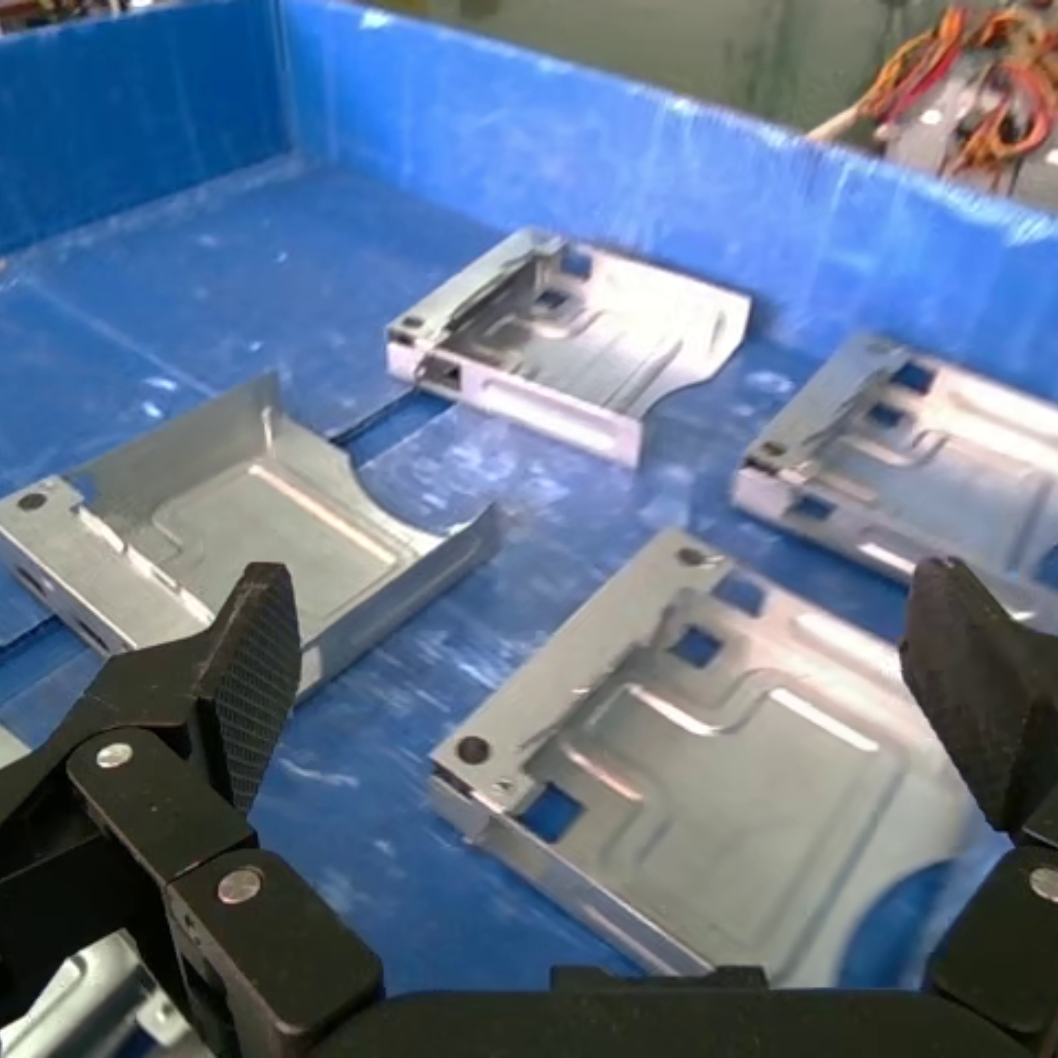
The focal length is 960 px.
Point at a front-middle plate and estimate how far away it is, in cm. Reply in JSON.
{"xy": [732, 748], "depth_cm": 26.1}
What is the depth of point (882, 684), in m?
0.274
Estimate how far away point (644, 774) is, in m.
0.254
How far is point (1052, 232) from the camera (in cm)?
34.3
